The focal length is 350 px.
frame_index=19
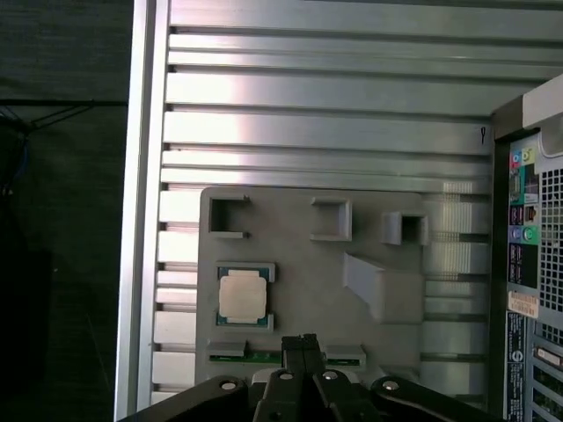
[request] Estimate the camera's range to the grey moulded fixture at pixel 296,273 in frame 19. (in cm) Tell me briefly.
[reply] 33.8 cm, roughly.
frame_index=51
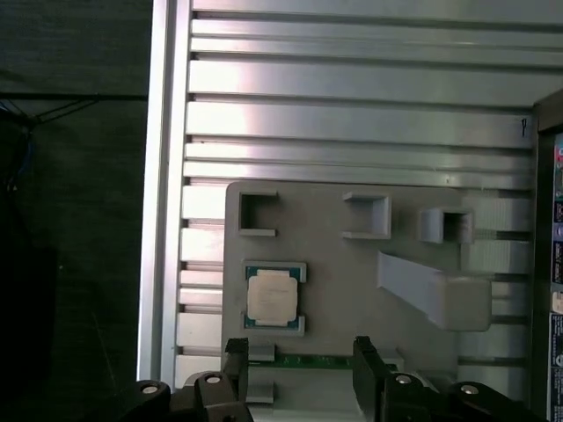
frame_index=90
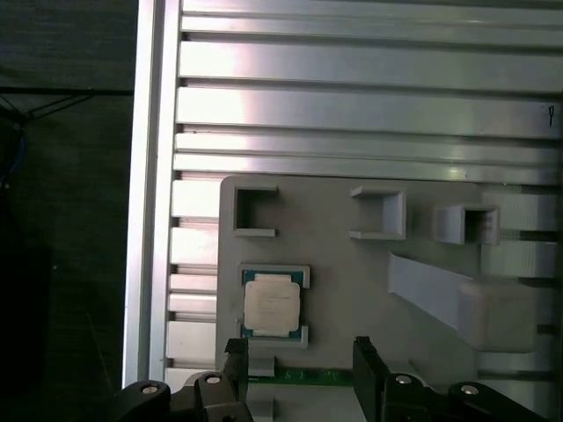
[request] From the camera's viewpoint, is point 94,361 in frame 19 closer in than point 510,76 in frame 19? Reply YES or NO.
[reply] NO.
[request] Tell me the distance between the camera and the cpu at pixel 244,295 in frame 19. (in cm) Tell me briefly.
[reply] Close to 32.3 cm.
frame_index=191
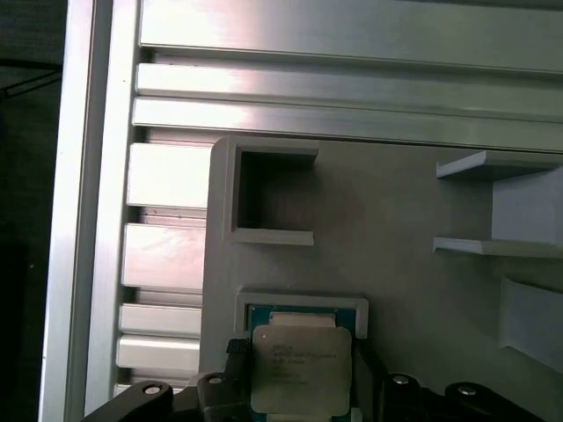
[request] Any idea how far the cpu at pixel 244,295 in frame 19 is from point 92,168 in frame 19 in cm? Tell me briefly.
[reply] The distance is about 109.1 cm.
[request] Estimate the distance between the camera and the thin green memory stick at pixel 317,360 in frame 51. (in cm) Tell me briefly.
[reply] The depth is 30.9 cm.
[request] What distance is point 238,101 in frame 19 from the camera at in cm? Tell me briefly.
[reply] Looks like 35.0 cm.
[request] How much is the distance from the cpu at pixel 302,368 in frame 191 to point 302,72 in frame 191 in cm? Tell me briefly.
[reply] Straight line: 14.0 cm.
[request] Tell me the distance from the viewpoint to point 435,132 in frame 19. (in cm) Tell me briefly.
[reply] About 34.8 cm.
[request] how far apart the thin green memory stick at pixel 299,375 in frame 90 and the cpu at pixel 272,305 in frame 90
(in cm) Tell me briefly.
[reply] Somewhere around 6.1 cm.
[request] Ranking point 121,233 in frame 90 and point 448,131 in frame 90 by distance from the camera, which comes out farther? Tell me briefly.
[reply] The farther one is point 121,233 in frame 90.
